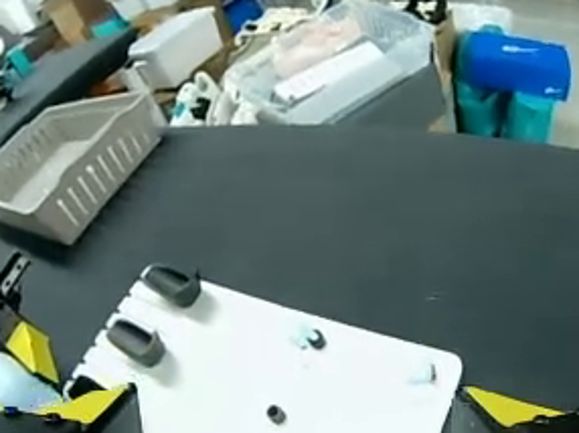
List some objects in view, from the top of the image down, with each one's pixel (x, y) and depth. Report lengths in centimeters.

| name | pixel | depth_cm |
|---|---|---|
| white storage box | [177, 47] | 165.9 |
| black plastic part | [179, 288] | 33.2 |
| black plastic part | [144, 347] | 30.0 |

